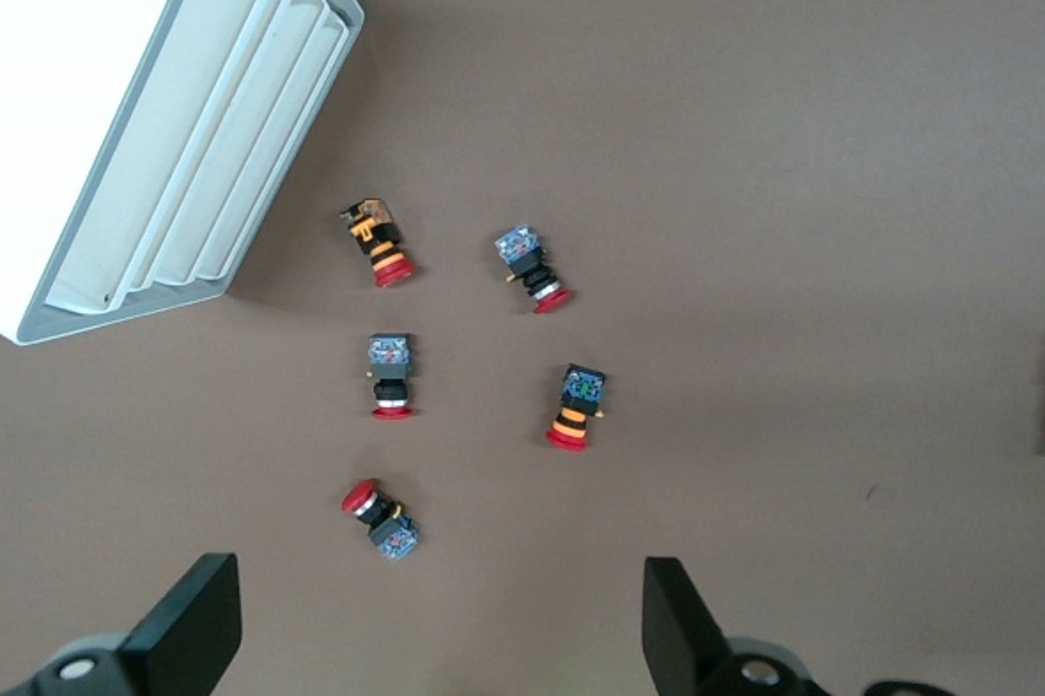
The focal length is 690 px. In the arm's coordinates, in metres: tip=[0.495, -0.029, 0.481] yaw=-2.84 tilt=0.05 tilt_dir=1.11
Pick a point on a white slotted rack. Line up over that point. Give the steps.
White slotted rack: pixel (178, 133)
Spot straight below the gripper: (493, 336)
Error right in the image ≈ -0.182 m
Error up in the image ≈ 0.154 m
Image right, in the arm's axes = (cos(yaw), sin(yaw)) = (cos(-2.84), sin(-2.84)) = (-0.955, -0.297)
Image up, in the arm's axes = (-sin(yaw), cos(yaw)) = (0.297, -0.955)
Move = error right * image right + error up * image up = -0.182 * (-0.955, -0.297) + 0.154 * (0.297, -0.955) = (0.220, -0.093) m
Goal = tip + move = (0.495, -0.029) + (0.220, -0.093) = (0.715, -0.122) m
Length of the move = sqrt(0.220^2 + (-0.093)^2) = 0.239 m
Lined up before moving (within 0.02 m)? 0.239 >= 0.02, so no
